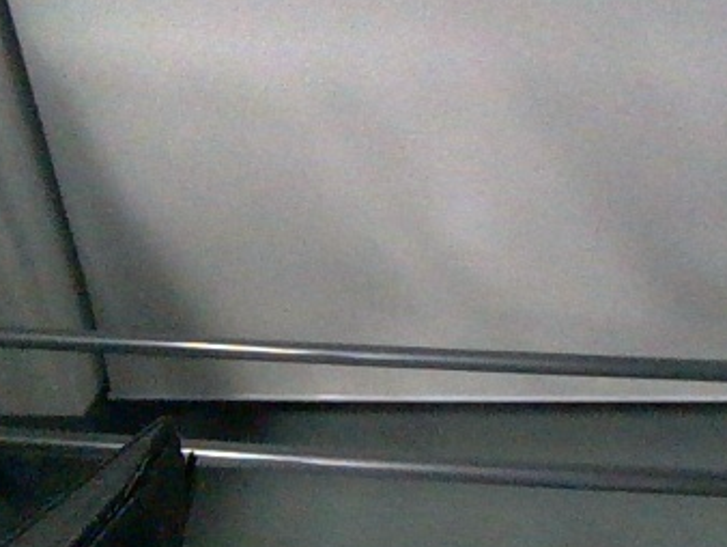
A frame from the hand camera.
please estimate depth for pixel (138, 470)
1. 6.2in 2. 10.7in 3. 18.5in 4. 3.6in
4. 3.6in
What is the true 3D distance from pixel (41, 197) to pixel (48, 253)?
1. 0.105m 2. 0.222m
1. 0.105m
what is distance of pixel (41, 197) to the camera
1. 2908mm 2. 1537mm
2. 1537mm
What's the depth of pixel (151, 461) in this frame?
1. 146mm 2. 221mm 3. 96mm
3. 96mm
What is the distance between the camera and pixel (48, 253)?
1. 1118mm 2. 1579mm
2. 1579mm
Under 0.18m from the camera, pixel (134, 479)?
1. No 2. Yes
2. Yes
